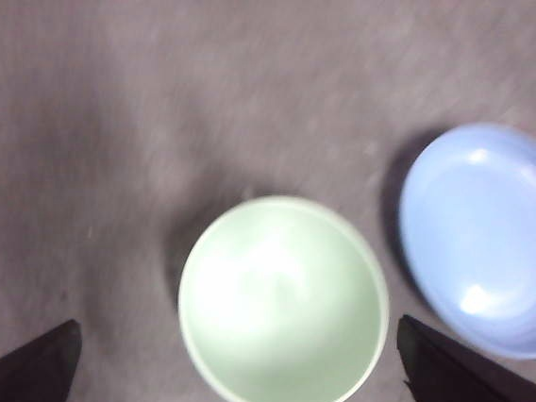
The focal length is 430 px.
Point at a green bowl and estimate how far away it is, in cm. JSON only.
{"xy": [285, 306], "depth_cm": 32.1}
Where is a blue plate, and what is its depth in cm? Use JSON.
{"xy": [467, 203], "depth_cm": 38.0}
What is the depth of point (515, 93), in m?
0.434
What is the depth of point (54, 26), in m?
0.334
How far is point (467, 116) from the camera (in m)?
0.411
